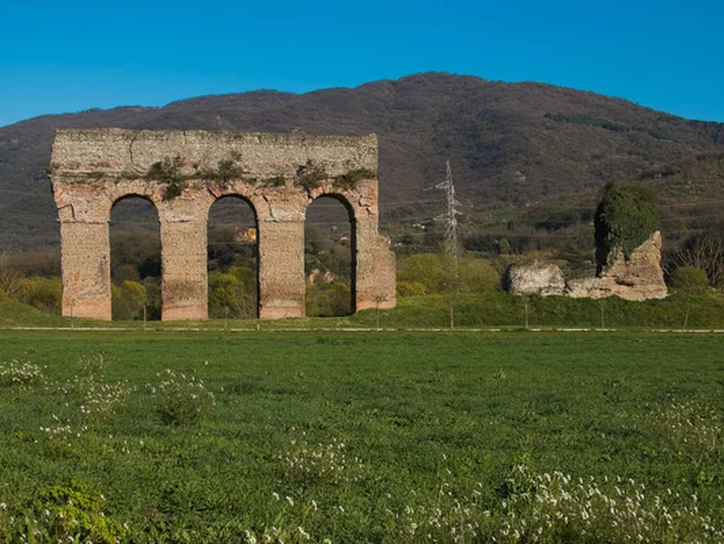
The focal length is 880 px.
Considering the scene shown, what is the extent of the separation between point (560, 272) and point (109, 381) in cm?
2145

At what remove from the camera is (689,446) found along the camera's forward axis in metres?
8.26

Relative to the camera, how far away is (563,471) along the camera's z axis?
7.23 m

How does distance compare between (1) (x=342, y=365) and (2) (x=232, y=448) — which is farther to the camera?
(1) (x=342, y=365)

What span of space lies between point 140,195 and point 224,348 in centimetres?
1168

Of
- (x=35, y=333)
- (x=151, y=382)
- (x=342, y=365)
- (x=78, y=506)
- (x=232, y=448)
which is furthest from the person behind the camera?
(x=35, y=333)

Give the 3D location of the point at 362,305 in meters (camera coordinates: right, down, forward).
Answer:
(0.00, 1.15, 30.58)

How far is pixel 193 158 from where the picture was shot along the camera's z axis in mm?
29849

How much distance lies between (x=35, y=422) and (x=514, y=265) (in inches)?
976

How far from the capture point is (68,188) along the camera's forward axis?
95.5ft

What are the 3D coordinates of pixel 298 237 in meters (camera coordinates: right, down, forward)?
(-2.19, -1.19, 30.30)

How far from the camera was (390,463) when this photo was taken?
7.68 m

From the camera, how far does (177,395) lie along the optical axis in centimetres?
978

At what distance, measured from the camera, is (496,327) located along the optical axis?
28762 millimetres

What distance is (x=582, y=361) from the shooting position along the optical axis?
56.9 feet

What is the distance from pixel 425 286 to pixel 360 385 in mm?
35964

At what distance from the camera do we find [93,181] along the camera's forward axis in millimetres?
29172

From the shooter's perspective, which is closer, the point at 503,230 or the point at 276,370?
the point at 276,370

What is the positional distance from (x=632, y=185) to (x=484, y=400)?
76.9 ft

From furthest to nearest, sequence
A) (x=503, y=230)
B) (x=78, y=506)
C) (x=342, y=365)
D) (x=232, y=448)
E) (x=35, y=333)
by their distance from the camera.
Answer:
(x=503, y=230) → (x=35, y=333) → (x=342, y=365) → (x=232, y=448) → (x=78, y=506)

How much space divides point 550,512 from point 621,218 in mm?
27736

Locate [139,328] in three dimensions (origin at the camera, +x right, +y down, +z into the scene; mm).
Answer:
(-6748, 1707, 26676)

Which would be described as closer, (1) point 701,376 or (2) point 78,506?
(2) point 78,506
